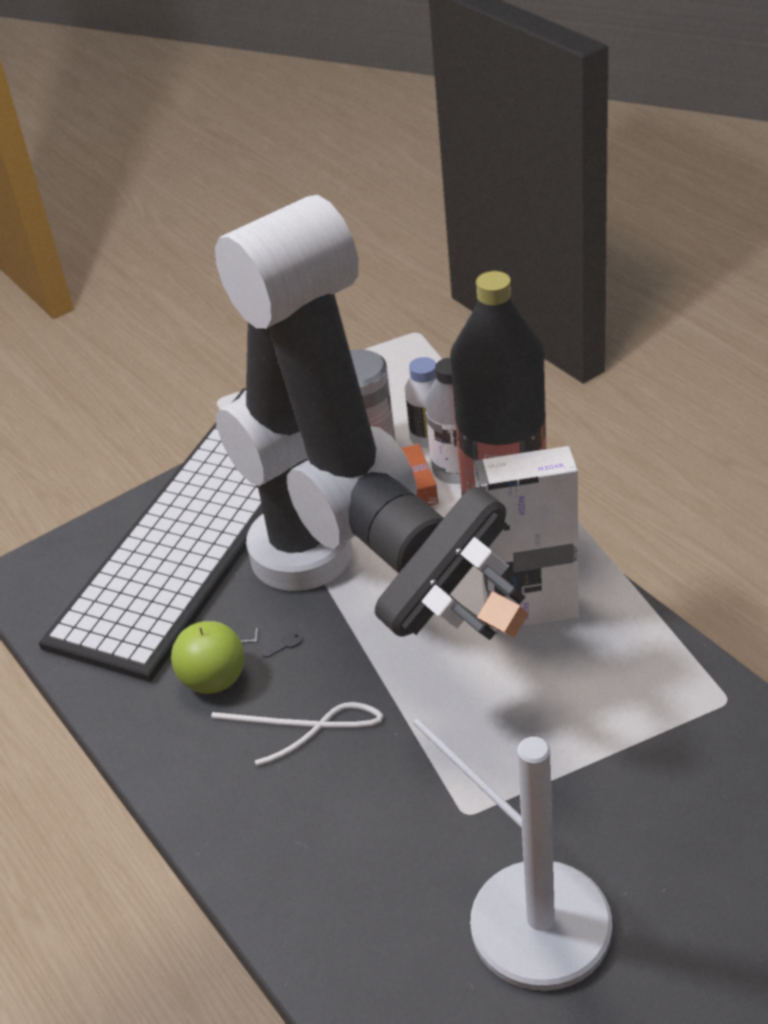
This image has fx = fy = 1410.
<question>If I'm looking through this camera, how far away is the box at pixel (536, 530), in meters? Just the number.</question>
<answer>1.29</answer>
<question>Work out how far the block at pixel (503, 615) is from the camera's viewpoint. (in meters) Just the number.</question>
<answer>1.14</answer>
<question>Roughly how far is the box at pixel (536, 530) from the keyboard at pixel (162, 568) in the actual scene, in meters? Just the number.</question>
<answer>0.41</answer>
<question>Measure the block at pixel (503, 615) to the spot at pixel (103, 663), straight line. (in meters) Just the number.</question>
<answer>0.44</answer>
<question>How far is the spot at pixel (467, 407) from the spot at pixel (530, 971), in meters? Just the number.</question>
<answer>0.51</answer>
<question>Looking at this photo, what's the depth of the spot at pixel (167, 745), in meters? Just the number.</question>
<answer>1.31</answer>
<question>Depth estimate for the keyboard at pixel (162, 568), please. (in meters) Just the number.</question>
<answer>1.46</answer>
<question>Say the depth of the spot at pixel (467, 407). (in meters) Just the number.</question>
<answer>1.32</answer>
